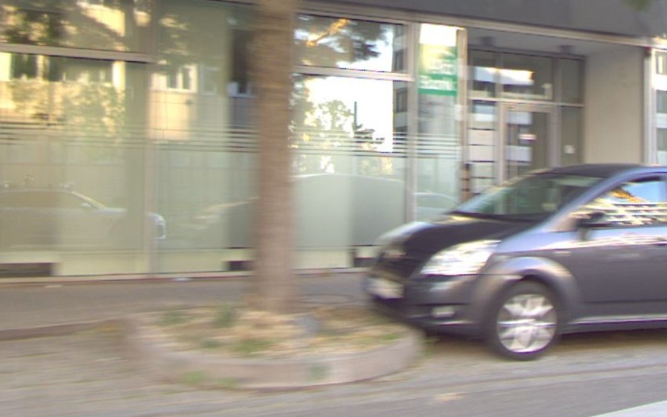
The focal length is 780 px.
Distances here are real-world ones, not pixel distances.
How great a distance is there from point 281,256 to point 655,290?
321cm

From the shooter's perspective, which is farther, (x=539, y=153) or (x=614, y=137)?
(x=539, y=153)

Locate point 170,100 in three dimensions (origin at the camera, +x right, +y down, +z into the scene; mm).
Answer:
(-2122, -1357, 10167)

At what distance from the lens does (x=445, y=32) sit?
38.3 ft

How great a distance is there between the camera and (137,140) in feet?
32.8

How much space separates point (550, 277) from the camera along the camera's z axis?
20.8 feet

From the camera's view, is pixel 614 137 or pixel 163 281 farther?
pixel 614 137

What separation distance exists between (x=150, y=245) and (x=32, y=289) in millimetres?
1613

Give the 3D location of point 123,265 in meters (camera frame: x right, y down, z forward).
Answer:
(-2.68, 0.70, 10.03)

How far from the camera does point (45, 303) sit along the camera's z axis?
7880 millimetres

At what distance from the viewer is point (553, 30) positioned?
12029mm

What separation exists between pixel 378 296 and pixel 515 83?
10495 millimetres

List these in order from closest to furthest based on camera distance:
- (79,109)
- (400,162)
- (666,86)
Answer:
1. (79,109)
2. (400,162)
3. (666,86)

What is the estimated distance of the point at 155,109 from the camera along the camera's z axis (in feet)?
33.2

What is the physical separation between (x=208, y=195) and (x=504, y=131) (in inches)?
319

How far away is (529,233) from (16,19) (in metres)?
7.81

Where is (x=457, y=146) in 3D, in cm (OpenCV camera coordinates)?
(183, -88, 1148)

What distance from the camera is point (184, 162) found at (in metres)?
10.2

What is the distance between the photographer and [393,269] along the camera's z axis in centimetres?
665

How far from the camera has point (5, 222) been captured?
9.22 m

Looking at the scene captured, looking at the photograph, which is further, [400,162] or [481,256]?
[400,162]

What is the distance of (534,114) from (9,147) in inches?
397

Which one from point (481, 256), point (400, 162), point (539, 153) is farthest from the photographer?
point (539, 153)
